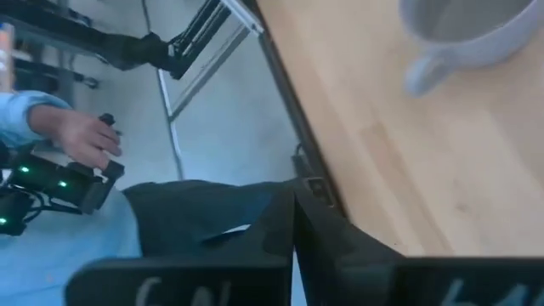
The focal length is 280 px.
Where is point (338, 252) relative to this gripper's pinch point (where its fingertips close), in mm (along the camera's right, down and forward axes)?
(4, 3, -48)

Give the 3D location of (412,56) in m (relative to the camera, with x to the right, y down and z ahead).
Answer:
(0.169, -0.118, 0.332)

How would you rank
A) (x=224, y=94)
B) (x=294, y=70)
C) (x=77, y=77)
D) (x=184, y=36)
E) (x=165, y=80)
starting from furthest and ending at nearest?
(x=77, y=77), (x=165, y=80), (x=224, y=94), (x=184, y=36), (x=294, y=70)

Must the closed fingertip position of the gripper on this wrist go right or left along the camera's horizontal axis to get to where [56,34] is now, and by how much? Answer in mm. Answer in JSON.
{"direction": "left", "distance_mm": 421}

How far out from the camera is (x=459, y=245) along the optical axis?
0.29 m

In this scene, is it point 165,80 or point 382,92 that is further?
point 165,80

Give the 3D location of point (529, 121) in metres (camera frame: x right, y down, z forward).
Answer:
(0.240, -0.030, 0.257)

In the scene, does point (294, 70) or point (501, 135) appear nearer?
point (501, 135)

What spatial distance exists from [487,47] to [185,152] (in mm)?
2412

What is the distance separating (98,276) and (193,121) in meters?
2.45

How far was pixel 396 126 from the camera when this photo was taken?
13.39 inches

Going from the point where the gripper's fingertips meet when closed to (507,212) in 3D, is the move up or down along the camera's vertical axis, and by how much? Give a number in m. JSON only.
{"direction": "down", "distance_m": 0.037}

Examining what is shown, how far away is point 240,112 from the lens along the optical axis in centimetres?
194.4

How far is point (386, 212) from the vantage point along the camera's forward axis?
34.6 cm

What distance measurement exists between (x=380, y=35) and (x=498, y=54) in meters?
0.15

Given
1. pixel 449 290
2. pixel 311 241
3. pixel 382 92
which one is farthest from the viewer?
pixel 382 92

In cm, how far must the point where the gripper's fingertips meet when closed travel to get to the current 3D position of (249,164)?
175.4

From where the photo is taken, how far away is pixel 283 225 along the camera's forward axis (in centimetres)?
7.1

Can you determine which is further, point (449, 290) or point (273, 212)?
point (273, 212)

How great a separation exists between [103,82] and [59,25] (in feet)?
13.40

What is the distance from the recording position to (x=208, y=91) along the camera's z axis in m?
2.23

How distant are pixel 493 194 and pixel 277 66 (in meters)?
0.35

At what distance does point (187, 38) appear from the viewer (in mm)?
663

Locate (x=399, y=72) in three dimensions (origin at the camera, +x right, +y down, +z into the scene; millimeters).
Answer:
(157, -101, 341)

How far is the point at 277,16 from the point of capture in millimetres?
495

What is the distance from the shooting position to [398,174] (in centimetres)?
33.7
